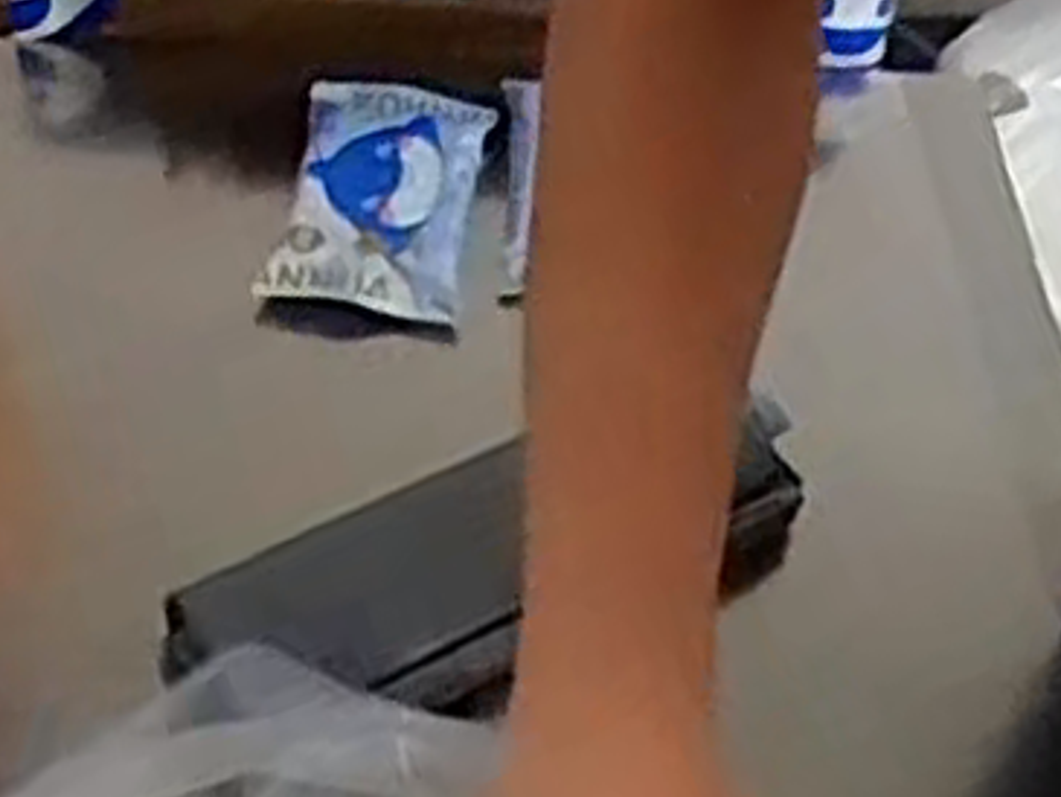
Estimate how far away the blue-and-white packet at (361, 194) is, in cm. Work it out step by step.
Edge pixels: (400, 84), (354, 322)
Real size ≈ 10.9 cm
Apparent size = √((400 - 354)² + (322 - 84)²) = 242 px
Focal length ≈ 1910 px
Distance from the camera = focal length × real size / apparent size = 1910 × 10.9 / 242 = 86.0 cm
